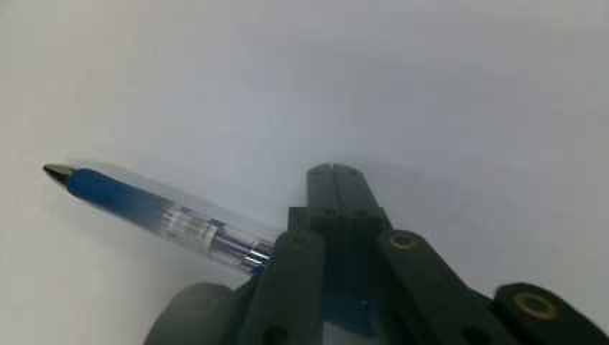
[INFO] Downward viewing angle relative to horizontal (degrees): 73°
